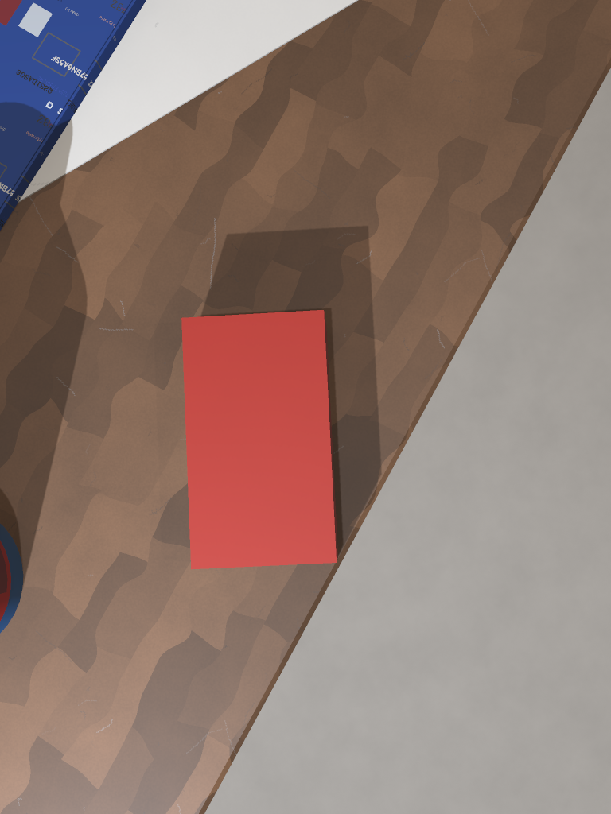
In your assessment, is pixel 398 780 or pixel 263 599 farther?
pixel 398 780

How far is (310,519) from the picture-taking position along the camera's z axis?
374 millimetres

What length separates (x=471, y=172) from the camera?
16.41 inches

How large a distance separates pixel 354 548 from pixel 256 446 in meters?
0.960

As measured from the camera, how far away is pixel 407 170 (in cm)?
41.8

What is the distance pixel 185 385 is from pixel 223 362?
16 millimetres

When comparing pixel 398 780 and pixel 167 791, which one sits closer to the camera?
pixel 167 791

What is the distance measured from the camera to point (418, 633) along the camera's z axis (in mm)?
1307

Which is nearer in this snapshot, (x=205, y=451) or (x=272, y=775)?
(x=205, y=451)

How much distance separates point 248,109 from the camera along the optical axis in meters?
0.423

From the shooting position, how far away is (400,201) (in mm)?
417

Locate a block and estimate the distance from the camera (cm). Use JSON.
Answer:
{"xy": [258, 439], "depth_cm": 37.8}

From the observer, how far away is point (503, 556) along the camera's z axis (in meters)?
1.311

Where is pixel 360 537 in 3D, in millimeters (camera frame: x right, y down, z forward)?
(70, 166, 1321)

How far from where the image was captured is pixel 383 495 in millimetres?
1324

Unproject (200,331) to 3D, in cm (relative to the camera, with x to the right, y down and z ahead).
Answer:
(-3.8, -2.8, 38.2)

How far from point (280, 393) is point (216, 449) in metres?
0.031

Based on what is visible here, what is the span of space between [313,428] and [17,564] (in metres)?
0.130
